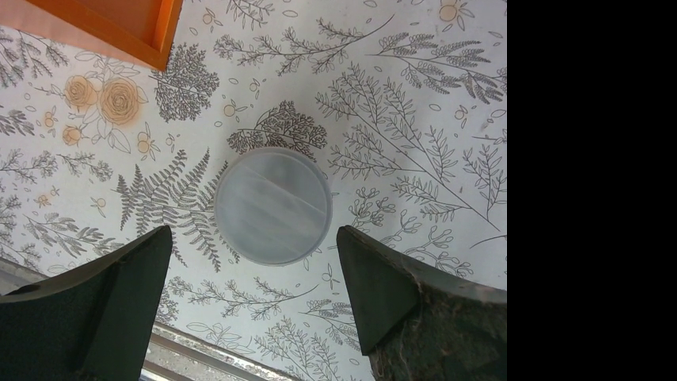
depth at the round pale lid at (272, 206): 18 cm
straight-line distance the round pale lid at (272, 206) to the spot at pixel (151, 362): 21 cm
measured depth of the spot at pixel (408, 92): 22 cm
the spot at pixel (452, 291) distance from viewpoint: 7 cm
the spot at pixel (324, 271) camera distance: 24 cm
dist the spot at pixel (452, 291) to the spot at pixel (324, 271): 18 cm
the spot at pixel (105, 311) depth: 9 cm
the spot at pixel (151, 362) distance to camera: 28 cm
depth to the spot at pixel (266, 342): 26 cm
